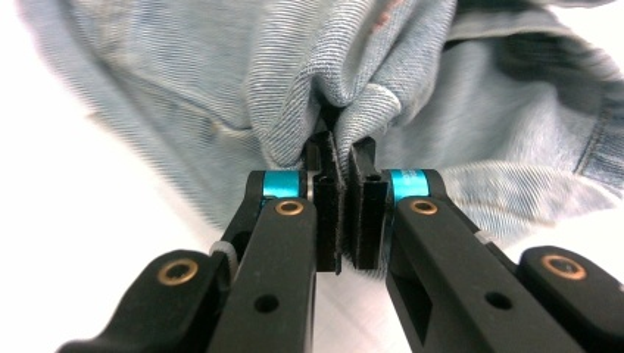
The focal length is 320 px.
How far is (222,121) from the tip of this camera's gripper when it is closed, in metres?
0.072

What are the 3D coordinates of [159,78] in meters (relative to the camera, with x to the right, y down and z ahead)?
(-0.071, -0.045, 0.148)

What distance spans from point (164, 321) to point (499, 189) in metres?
0.121

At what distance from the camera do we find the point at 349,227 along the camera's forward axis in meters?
0.096

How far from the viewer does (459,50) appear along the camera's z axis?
0.161 metres

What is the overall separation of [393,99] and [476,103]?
79 mm

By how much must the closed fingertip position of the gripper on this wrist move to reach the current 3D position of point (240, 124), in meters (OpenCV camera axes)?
(-0.042, -0.030, 0.035)

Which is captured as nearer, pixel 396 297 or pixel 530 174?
pixel 396 297

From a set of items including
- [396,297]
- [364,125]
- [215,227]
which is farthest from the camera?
[215,227]

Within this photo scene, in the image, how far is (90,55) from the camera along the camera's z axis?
159 millimetres

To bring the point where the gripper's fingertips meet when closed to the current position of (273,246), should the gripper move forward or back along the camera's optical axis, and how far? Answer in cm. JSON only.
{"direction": "back", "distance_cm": 5.0}

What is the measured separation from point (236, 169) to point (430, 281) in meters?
0.111

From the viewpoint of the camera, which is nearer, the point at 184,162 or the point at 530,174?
the point at 530,174

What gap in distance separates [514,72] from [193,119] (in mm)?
163

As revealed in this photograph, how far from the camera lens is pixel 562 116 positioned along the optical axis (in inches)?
5.79

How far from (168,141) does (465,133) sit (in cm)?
14.5

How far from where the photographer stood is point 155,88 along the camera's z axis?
15.0cm

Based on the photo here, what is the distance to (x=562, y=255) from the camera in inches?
2.43

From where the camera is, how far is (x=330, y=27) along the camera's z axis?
95 mm

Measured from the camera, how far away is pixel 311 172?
0.094 meters

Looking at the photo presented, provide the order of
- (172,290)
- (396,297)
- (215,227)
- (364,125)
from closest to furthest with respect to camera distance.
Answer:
1. (172,290)
2. (396,297)
3. (364,125)
4. (215,227)

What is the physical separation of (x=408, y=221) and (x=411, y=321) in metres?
0.024

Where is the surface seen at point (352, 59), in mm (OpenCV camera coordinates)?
(13, -37, 101)

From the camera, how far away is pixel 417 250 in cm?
6.6

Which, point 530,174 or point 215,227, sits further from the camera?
point 215,227

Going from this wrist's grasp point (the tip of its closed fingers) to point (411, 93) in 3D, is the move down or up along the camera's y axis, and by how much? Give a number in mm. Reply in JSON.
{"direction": "up", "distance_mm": 35}

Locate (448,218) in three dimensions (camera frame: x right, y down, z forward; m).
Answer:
(0.030, 0.009, 0.071)
